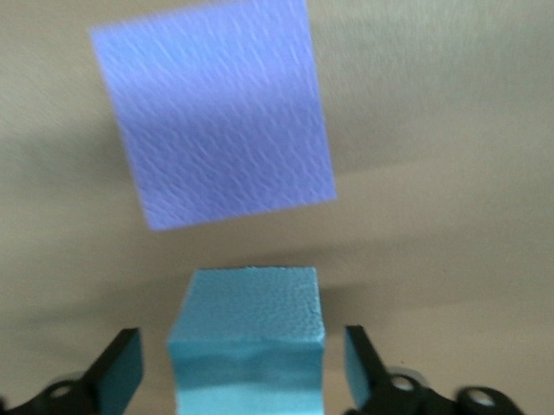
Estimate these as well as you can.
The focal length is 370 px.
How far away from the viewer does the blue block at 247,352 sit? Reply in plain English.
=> From the lens, the blue block at 247,352 is about 13.3 cm away.
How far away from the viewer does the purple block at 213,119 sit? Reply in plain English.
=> From the lens, the purple block at 213,119 is about 16.6 cm away.
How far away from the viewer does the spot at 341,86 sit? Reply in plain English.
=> From the lens, the spot at 341,86 is about 15.8 cm away.
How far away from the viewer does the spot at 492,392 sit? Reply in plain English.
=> From the lens, the spot at 492,392 is about 10.2 cm away.
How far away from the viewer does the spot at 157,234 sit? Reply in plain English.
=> From the lens, the spot at 157,234 is about 18.0 cm away.
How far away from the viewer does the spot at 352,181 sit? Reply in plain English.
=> From the lens, the spot at 352,181 is about 17.0 cm away.
